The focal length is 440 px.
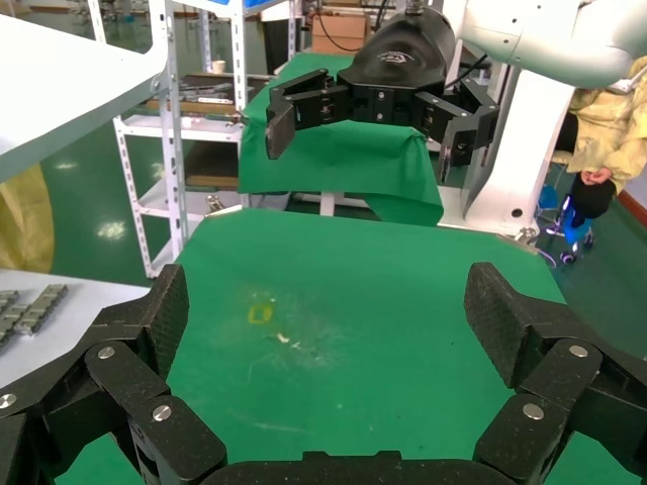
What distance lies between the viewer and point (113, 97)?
1.484 feet

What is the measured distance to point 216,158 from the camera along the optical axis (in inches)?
78.66

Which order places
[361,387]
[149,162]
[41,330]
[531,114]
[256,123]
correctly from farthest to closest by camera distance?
[149,162] > [531,114] > [256,123] > [41,330] > [361,387]

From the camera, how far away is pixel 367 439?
452 millimetres

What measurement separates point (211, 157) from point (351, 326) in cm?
159.3

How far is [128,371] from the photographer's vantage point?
0.313 ft

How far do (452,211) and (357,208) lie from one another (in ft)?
1.524

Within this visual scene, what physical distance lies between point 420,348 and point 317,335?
0.429ft

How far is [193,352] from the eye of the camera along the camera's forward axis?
20.64 inches

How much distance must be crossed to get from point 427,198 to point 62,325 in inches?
41.88

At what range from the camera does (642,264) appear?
2.455 metres

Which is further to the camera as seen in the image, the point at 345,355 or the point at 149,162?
the point at 149,162

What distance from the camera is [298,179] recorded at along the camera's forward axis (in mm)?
1416

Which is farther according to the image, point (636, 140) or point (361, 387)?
point (636, 140)

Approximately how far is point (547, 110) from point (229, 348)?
171.9 cm

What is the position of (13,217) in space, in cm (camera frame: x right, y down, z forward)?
(-58.4, -4.7, 78.7)

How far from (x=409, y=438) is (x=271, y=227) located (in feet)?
1.421

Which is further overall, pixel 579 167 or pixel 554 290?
pixel 579 167

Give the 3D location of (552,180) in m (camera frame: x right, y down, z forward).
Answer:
(1.192, -0.325, 2.378)

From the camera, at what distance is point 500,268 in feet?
2.416

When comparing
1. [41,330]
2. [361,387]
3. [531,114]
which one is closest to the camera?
[361,387]

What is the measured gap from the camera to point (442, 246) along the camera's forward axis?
780 mm

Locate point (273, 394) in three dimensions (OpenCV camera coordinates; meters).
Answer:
(-0.056, 0.170, 0.485)
